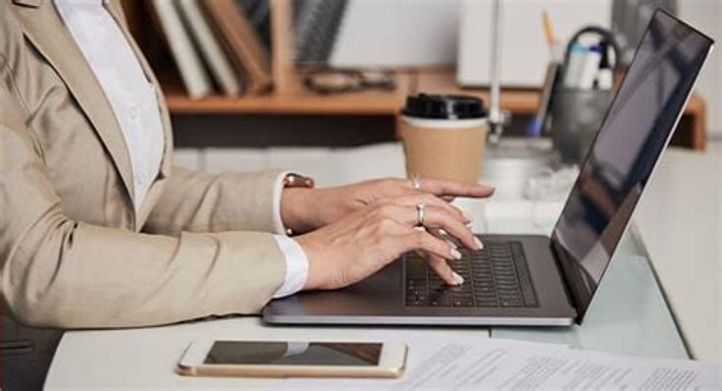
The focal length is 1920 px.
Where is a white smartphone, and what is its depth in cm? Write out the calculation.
Location: (291, 359)
Edge pixels: (182, 359), (404, 359)
Size in pixels = 404 - 182 = 222 px
Actual size ≈ 15.0 cm
Distance from the camera = focal length × actual size / size in pixels = 1920 × 15.0 / 222 = 129.7 cm
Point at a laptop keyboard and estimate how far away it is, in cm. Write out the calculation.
Location: (479, 276)
Edge pixels: (405, 285), (529, 276)
Size in pixels = √((529 - 405)² + (285 - 276)²) = 124 px
Actual size ≈ 9.3 cm
Distance from the camera = focal length × actual size / size in pixels = 1920 × 9.3 / 124 = 144.0 cm
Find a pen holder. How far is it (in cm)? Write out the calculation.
Location: (579, 105)
Edge pixels: (567, 162), (596, 26)
Size in pixels = √((596 - 567)² + (162 - 26)²) = 139 px
Actual size ≈ 13.6 cm
Distance from the camera = focal length × actual size / size in pixels = 1920 × 13.6 / 139 = 187.9 cm
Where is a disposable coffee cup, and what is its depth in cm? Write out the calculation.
Location: (444, 136)
Edge pixels: (408, 96), (479, 177)
Size in pixels = √((479 - 408)² + (177 - 96)²) = 108 px
Actual size ≈ 9.6 cm
Distance from the camera = focal length × actual size / size in pixels = 1920 × 9.6 / 108 = 170.7 cm
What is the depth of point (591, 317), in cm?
139.6
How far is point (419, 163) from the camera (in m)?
1.742
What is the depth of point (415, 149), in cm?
174.0
